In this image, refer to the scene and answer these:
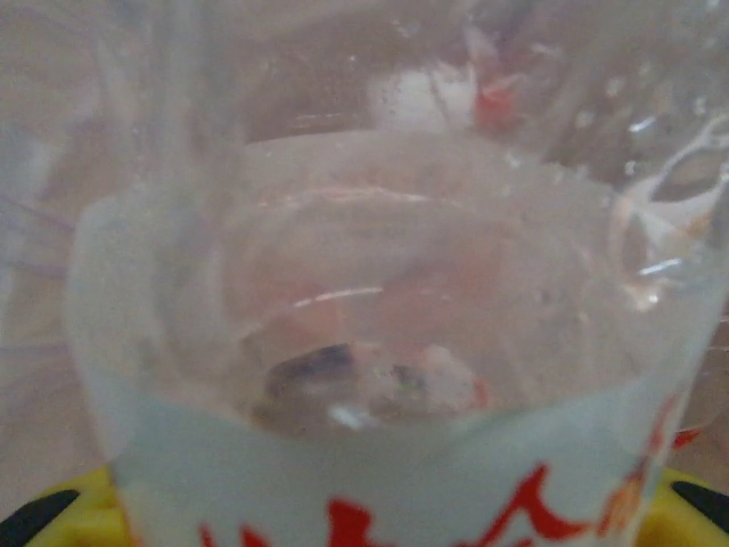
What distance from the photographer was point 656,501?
59 mm

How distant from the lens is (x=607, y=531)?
0.185ft

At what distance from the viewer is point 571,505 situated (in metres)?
0.058

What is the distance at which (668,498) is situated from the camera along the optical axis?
2.32 inches

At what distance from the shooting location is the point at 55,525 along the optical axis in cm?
5.6
